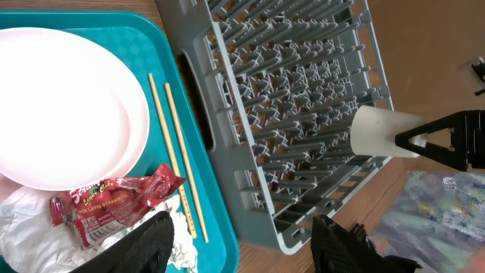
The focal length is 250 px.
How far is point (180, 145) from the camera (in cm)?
35.6
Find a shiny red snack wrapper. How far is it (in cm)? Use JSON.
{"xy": [101, 208], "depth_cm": 25.3}
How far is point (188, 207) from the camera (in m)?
0.352
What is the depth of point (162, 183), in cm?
30.1
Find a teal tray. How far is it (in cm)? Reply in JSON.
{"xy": [122, 31], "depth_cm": 32.6}
